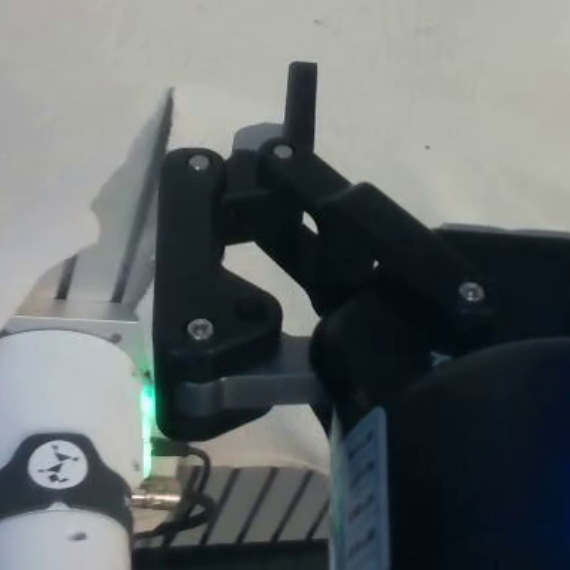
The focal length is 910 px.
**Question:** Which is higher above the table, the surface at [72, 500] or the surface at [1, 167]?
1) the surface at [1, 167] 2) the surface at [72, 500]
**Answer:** 2)

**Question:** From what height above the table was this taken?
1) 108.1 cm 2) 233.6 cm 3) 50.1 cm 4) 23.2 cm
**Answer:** 3)

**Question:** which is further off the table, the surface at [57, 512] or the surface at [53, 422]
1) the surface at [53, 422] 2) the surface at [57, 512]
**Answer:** 2)

